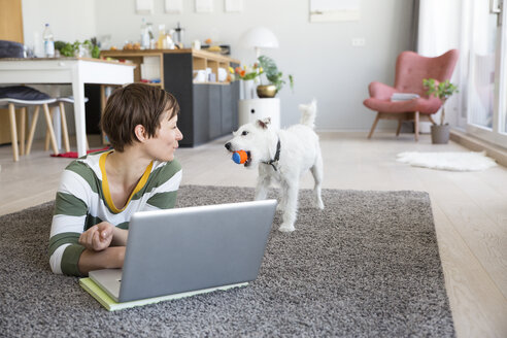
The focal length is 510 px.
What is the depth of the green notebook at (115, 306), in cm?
118.6
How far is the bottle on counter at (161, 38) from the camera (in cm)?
489.5
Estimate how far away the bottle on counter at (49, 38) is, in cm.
378.7
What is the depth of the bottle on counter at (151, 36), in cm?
492.6
